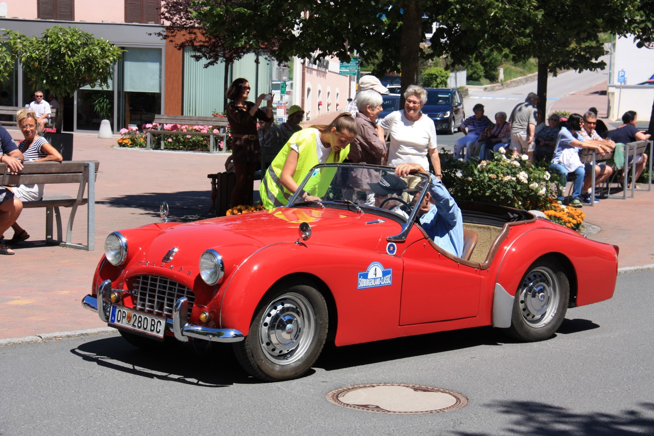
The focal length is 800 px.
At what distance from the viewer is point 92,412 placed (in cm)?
451

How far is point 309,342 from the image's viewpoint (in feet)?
17.2

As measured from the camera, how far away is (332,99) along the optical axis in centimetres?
5609

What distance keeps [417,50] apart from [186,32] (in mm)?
20622

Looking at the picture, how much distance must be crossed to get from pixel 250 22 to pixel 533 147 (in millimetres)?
7105

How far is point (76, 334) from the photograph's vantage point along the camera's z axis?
20.6 ft

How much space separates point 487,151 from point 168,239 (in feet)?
45.9

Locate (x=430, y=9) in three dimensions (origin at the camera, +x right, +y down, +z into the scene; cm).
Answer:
(163, -327, 1261)

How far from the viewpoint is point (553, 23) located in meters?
13.4

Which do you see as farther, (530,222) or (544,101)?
(544,101)

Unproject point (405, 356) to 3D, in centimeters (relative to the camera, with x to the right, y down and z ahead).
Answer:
(59, 104, 605)

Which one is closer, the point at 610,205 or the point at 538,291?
the point at 538,291

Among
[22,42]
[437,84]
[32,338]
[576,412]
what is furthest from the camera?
[437,84]

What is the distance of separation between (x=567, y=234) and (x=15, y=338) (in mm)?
4461

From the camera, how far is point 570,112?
4906cm

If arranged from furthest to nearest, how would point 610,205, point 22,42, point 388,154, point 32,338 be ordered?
point 22,42, point 610,205, point 388,154, point 32,338

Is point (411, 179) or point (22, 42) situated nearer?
point (411, 179)

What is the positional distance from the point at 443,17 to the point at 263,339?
8567 mm

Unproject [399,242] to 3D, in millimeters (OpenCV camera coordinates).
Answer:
(520, 171, 5746)

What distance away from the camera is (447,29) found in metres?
13.9

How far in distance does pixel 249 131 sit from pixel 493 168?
11.4 feet

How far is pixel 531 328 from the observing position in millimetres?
6555

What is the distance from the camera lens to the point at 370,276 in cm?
544
